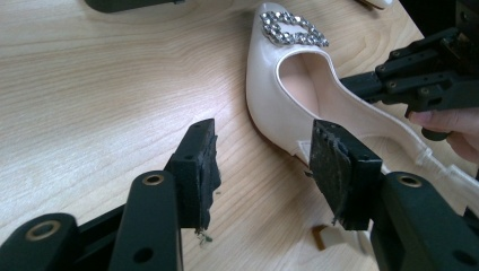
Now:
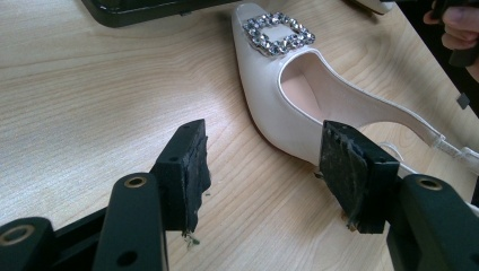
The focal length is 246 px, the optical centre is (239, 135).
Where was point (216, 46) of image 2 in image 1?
[209, 35]
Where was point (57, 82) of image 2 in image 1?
[46, 64]
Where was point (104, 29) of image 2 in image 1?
[96, 14]
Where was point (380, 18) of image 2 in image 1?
[380, 13]
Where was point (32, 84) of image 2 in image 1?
[21, 64]
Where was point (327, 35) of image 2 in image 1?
[325, 27]
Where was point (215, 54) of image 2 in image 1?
[208, 42]
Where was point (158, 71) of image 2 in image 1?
[149, 57]
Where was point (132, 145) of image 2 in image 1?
[120, 127]
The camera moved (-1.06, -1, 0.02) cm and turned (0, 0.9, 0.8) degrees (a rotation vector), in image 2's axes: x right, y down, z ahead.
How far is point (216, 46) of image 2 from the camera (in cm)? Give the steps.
Same point in image 1: (209, 35)
Lens distortion: small
Corrected for the turn = (209, 35) rotated by (0, -0.9, -0.8) degrees = (204, 35)
Shift in x = 204 - 216 = -12 px
Pixels from centre = 204 - 239 = -35 px
Depth = (focal length × move right - pixels from centre × move ahead) / shift = (246 × (-1.06) - (-35) × 0.02) / (-12) = (-260.76 - (-0.7)) / (-12) = -260.06 / (-12) = 21.7 cm
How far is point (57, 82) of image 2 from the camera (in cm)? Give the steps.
Same point in image 1: (46, 64)
Lens distortion: small
Corrected for the turn = (46, 64) rotated by (0, -0.9, -0.8) degrees = (39, 66)
Shift in x = 39 - 57 = -18 px
Pixels from centre = 39 - 239 = -200 px
Depth = (focal length × move right - pixels from centre × move ahead) / shift = (246 × (-1.06) - (-200) × 0.02) / (-18) = (-260.76 - (-4)) / (-18) = -256.76 / (-18) = 14.3 cm
